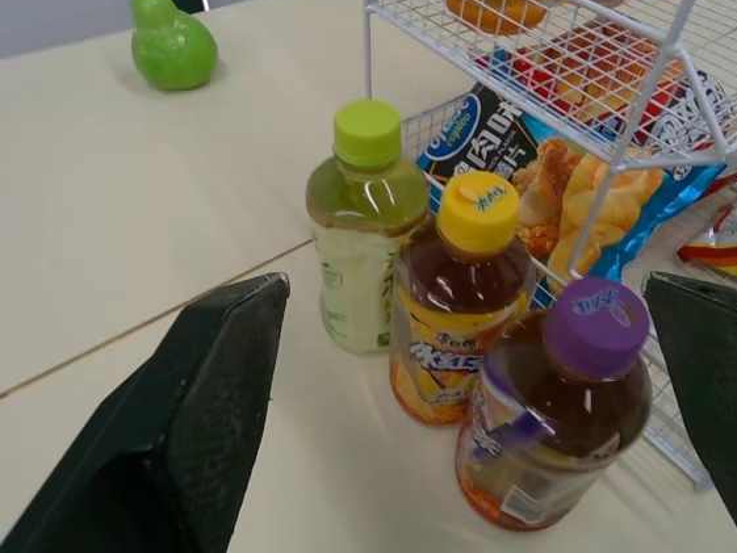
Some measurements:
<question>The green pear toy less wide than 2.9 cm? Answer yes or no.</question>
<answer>No</answer>
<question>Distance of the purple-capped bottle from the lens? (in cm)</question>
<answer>17.4 cm</answer>
